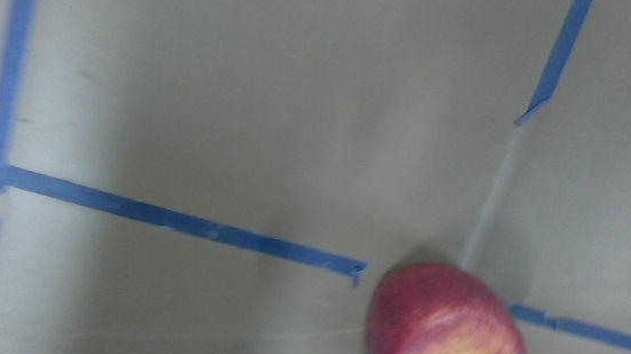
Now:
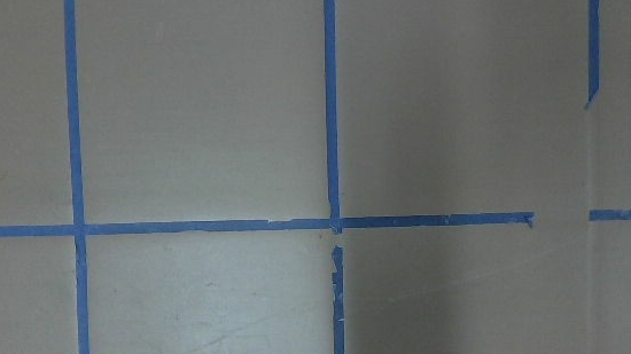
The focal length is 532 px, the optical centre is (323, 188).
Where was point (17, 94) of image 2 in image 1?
out of view
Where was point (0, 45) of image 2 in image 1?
out of view
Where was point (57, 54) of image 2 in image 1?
out of view
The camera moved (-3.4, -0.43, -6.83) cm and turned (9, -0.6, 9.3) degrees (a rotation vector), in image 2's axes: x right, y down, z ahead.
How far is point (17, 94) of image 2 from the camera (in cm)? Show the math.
Same point in image 1: out of view, so can't triangulate
Estimated depth ≈ 49.2 cm
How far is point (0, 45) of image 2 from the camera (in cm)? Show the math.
Same point in image 1: out of view, so can't triangulate
Estimated depth ≈ 49.1 cm
